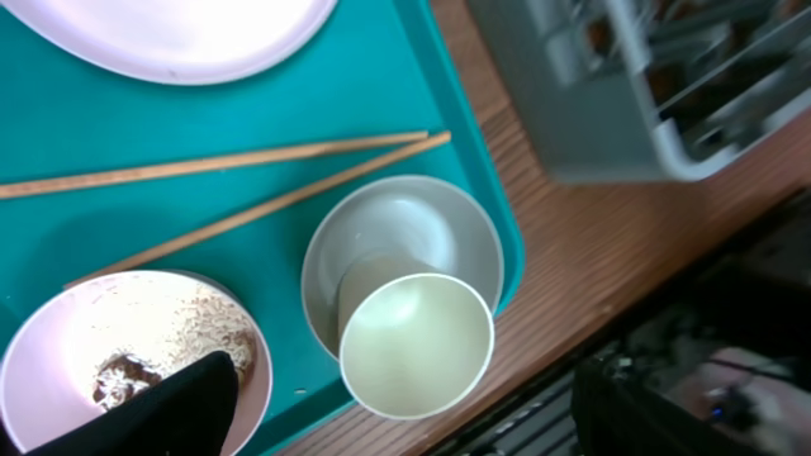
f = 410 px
Which way is the teal tray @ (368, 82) from the fingertips, left or right, and how far? I need it in cm.
left 2.4 cm

the bowl @ (48, 405) less than 47 cm from the end effector fingertips
yes

how much further does the gripper need to advance to be level with the teal tray
I need it in cm.
19.9 cm

